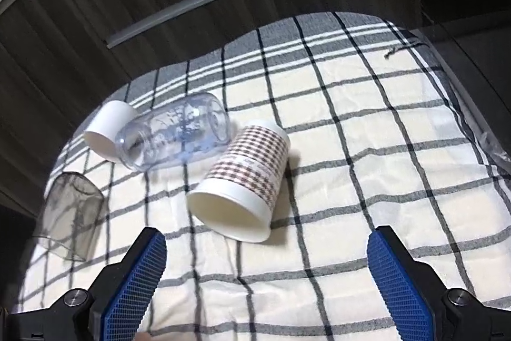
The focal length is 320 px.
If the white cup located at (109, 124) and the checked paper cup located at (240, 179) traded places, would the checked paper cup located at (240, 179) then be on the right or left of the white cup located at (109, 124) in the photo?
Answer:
left
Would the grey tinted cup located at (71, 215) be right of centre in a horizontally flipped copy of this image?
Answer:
yes
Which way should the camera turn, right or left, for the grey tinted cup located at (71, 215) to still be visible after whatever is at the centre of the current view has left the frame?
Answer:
left
